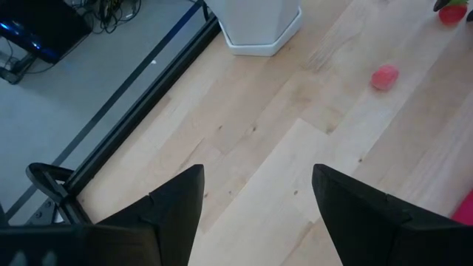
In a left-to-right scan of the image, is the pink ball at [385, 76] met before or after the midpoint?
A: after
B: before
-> A
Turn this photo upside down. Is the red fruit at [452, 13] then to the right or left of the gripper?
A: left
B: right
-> A
